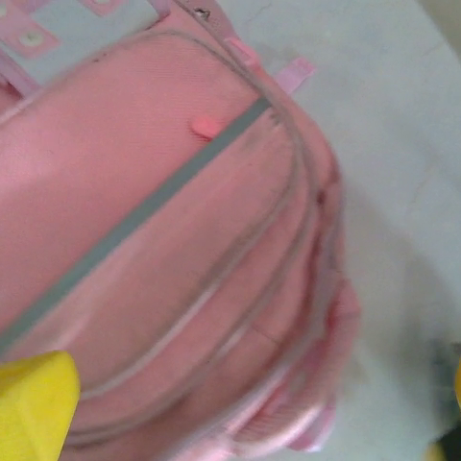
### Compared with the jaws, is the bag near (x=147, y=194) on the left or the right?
left

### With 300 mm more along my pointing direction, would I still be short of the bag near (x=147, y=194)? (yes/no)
No

